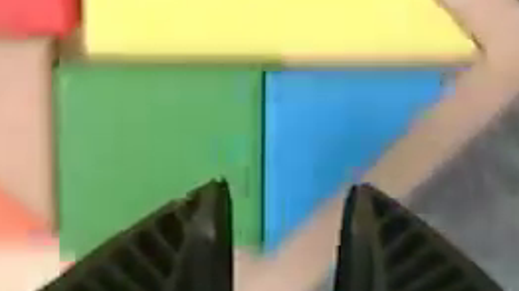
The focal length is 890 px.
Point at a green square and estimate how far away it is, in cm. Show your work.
Pixel: (147, 131)
Edges: (58, 160), (260, 160)
Apparent size = 260 - 58 = 202 px
Actual size ≈ 3.4 cm
Depth = focal length × actual size / apparent size = 890 × 3.4 / 202 = 15.0 cm
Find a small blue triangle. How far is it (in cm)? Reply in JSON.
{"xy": [331, 119], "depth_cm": 15.6}
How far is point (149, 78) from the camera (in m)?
0.15
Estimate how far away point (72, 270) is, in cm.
10.7
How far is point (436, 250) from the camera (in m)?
0.11
